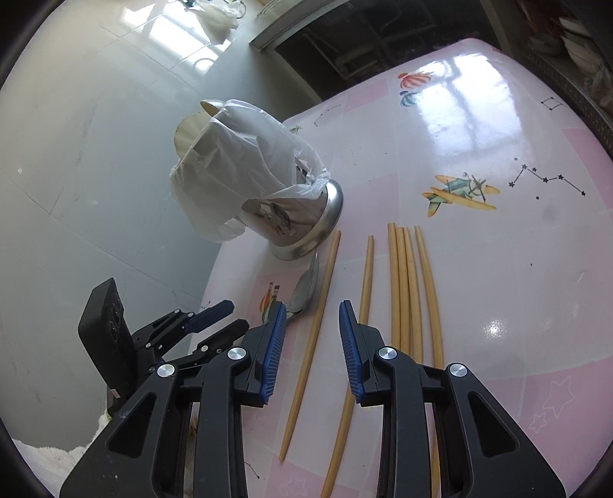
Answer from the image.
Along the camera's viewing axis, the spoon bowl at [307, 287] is 0.236 meters out.
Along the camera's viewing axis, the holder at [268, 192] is 0.192 meters out.
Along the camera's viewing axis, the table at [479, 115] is 0.182 meters out.
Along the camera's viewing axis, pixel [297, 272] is 0.261 meters out.
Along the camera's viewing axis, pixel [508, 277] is 0.118 meters out.
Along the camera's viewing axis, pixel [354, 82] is 1.277 meters out.
